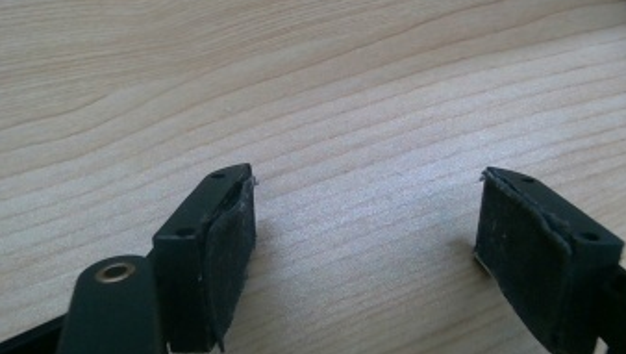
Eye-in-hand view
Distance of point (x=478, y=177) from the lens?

0.117 meters

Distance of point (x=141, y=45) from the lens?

0.146 meters

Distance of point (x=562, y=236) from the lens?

0.065 meters

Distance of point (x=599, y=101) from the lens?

0.130 meters

